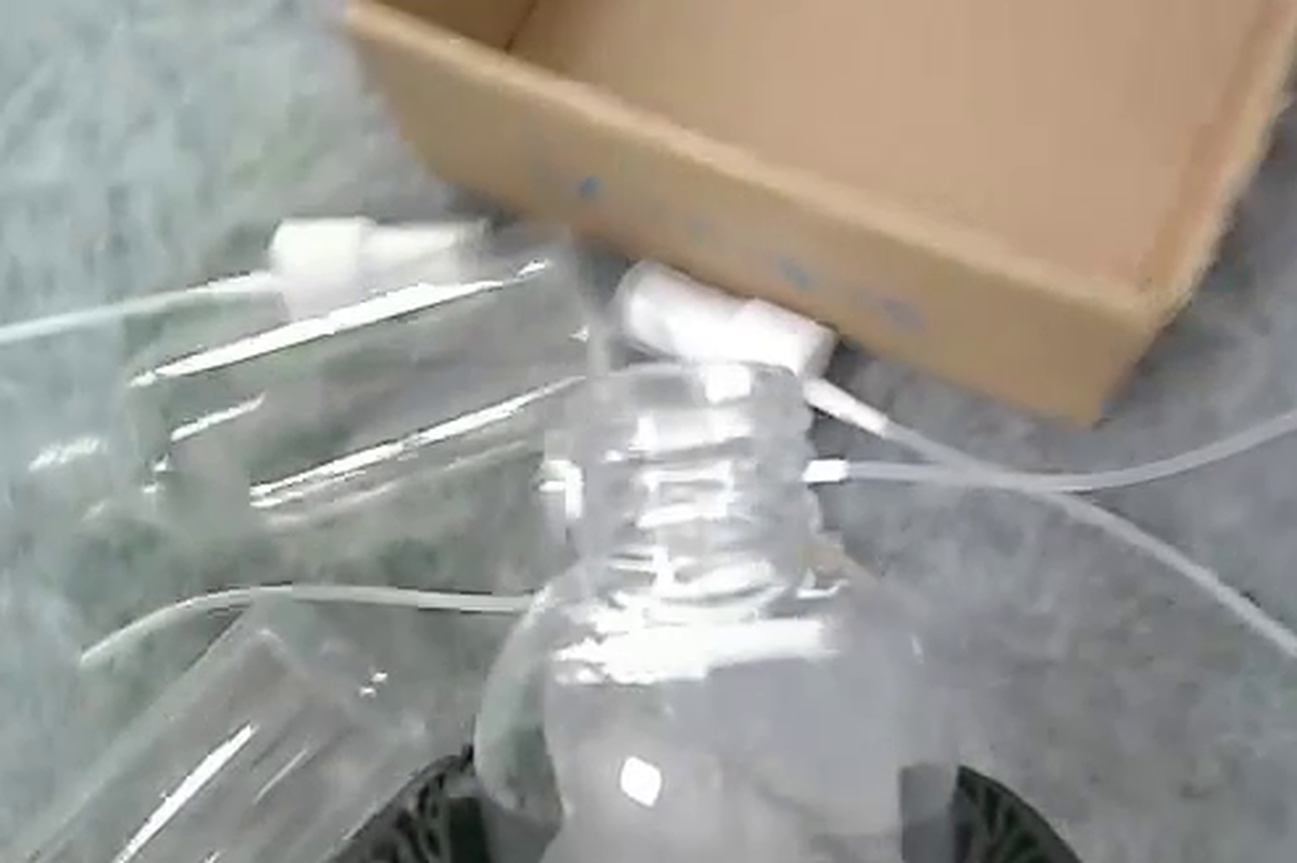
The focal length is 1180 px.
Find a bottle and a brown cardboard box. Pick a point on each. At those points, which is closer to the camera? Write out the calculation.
Bottle: pixel (716, 743), depth ~ 11.1 cm
Brown cardboard box: pixel (974, 159), depth ~ 26.4 cm
Compare the depths: 11.1 < 26.4
Closer: bottle
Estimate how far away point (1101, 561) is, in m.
0.240
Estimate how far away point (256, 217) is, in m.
0.279
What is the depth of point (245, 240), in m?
0.277
